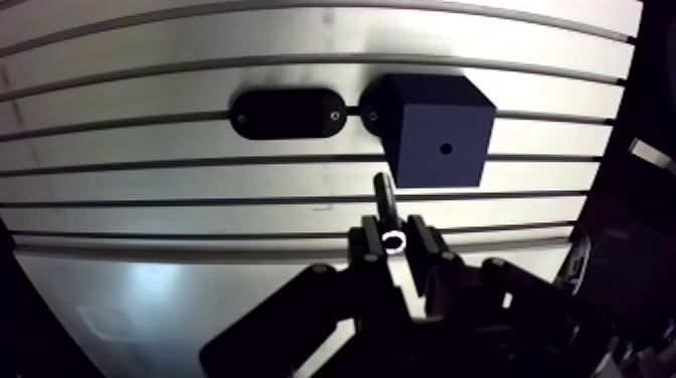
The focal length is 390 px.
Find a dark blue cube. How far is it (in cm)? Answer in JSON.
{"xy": [442, 131], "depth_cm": 27.9}
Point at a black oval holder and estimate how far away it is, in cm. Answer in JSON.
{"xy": [286, 114], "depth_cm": 32.6}
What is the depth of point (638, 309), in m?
2.364
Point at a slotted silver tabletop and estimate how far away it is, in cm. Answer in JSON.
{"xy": [151, 186], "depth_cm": 38.6}
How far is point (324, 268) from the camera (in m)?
0.130
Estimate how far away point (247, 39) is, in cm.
30.1
